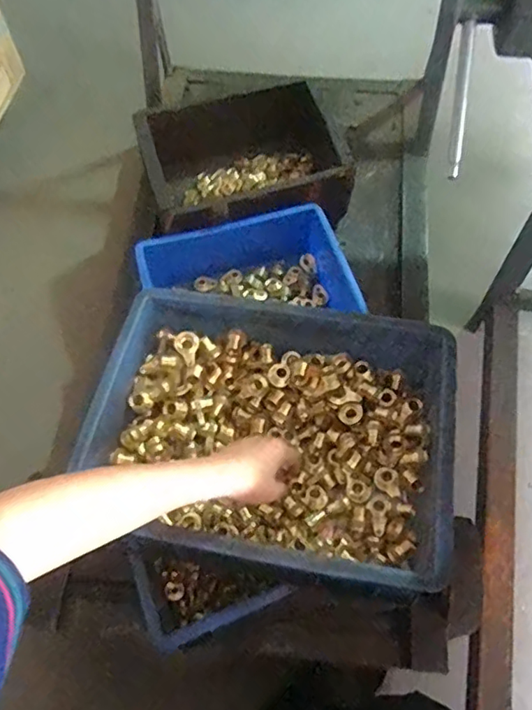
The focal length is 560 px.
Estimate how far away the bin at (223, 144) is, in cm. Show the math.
Endpoints: (142, 162), (353, 162)
Physical size ≈ 40.3 cm
Size in the image = 353 - 142 = 211 px
Depth = focal length · physical size / size in the image = 560 · 40.3 / 211 = 107.0 cm
